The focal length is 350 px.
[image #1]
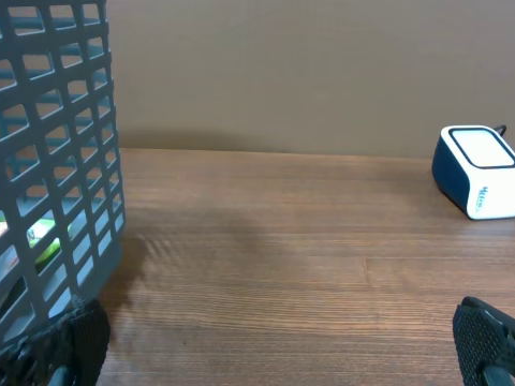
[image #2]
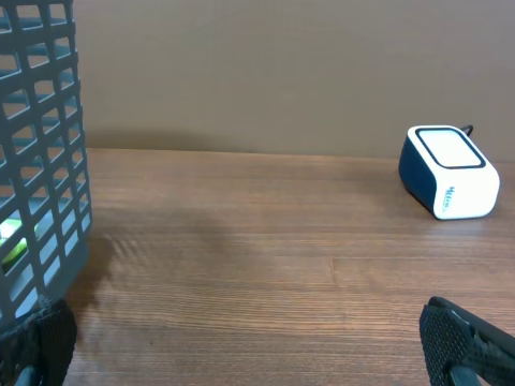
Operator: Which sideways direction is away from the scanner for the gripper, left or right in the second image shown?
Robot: Left
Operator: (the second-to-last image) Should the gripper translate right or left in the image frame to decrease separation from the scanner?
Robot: Right
